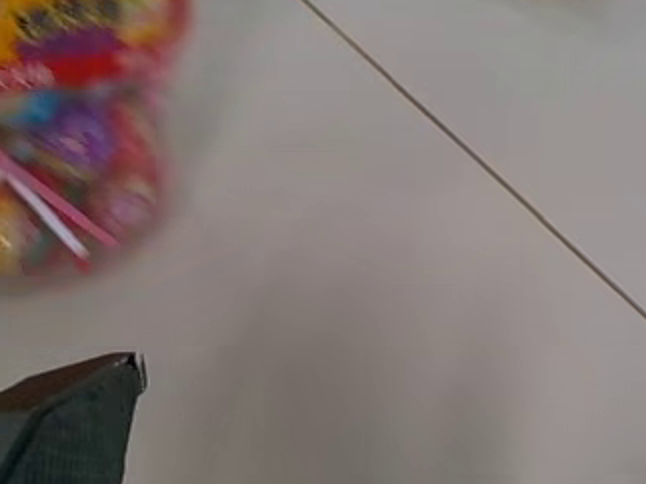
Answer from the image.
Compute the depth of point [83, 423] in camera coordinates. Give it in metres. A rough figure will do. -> 0.08
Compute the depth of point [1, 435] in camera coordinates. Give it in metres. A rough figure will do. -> 0.07
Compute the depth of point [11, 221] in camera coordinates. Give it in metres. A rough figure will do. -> 0.24
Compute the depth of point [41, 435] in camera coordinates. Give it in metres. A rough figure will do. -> 0.07
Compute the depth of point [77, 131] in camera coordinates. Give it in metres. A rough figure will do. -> 0.24
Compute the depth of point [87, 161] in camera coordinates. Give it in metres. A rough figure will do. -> 0.25
